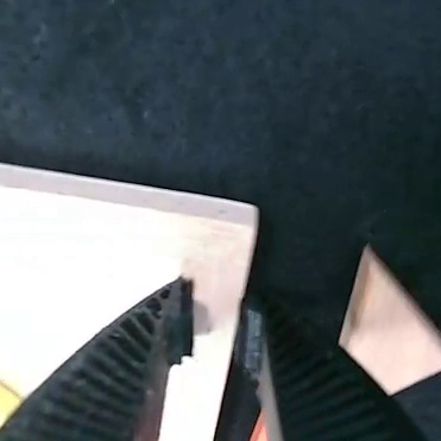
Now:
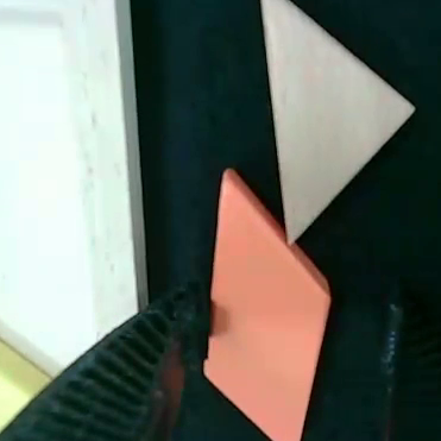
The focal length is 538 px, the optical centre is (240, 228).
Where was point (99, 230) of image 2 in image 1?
[186, 389]
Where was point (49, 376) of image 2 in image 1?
out of view
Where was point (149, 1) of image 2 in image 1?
[266, 246]
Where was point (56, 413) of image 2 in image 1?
on the gripper
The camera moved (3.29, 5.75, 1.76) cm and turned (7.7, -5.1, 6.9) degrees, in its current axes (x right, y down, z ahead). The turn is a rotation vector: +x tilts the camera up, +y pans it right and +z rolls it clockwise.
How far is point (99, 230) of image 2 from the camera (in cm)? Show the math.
In image 1: (186, 389)
Lens distortion: small
With the camera's turn undone = (186, 389) rotated by (-7.7, 5.1, -6.9) degrees = (258, 474)
Parallax in y = 474 - 230 = 244 px
Pixels from centre = 474 - 228 = 246 px
Depth = (focal length * move down - pixels from centre * move ahead) / parallax = (538 * 5.75 - 246 * 1.76) / 244 = (3093.5 - 432.96) / 244 = 2660.54 / 244 = 10.9 cm
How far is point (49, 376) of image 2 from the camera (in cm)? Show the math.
In image 1: out of view, so can't triangulate
Estimated depth: about 13.2 cm
